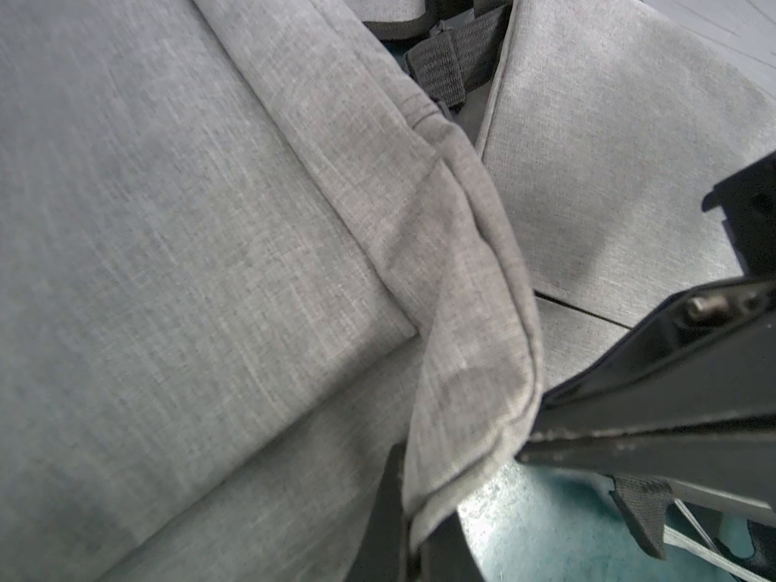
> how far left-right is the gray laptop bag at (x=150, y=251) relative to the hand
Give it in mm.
left 69
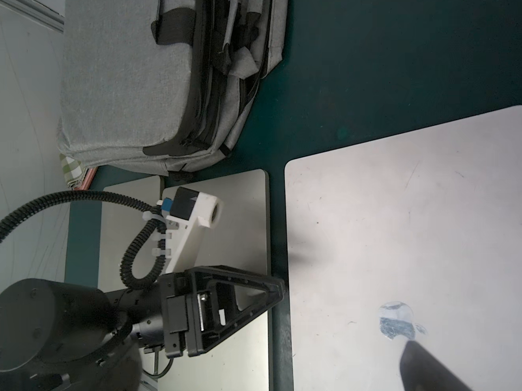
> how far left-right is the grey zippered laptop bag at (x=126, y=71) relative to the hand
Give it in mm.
left 189
